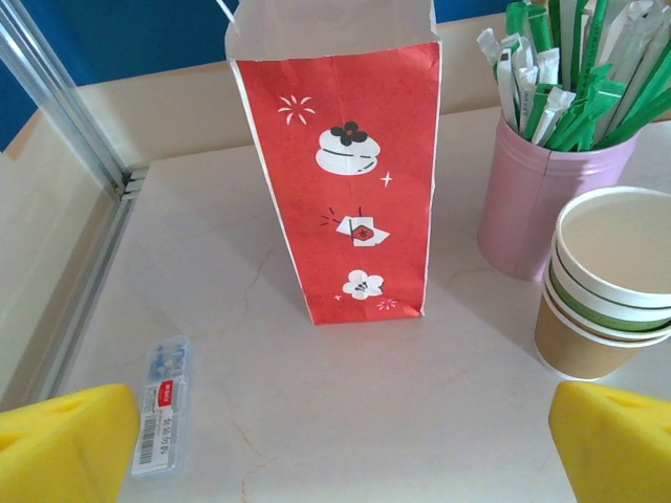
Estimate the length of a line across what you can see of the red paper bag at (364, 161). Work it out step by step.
Real span: about 11.0 cm
Endpoints: (261, 161), (434, 161)
Span in pixels = 434 - 261 = 173 px
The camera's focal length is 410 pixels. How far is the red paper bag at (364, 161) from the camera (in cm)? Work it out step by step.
Depth = focal length * real span / span in pixels = 410 * 11.0 / 173 = 26.1 cm
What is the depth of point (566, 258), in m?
0.25
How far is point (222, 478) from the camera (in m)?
0.33
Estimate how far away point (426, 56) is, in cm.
20.7
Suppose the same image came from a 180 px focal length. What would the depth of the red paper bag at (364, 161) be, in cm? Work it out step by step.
Depth = focal length * real span / span in pixels = 180 * 11.0 / 173 = 11.4 cm
